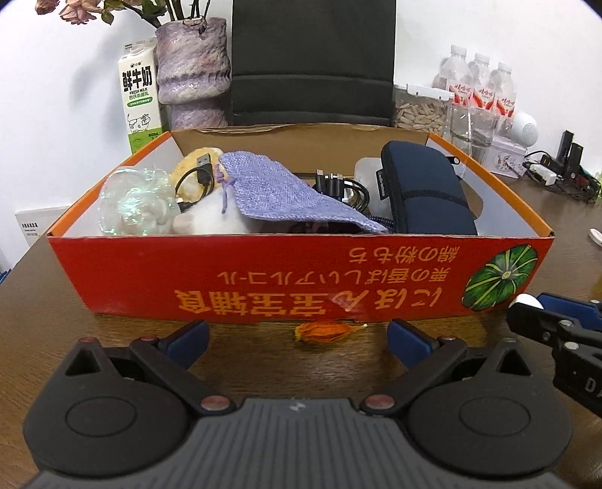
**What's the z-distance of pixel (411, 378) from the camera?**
6.9 cm

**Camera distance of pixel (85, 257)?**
13.0 cm

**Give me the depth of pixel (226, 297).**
15.0 cm

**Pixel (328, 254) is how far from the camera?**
13.0 cm

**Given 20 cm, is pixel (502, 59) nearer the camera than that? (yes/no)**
No

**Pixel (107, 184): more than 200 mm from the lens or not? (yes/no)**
No

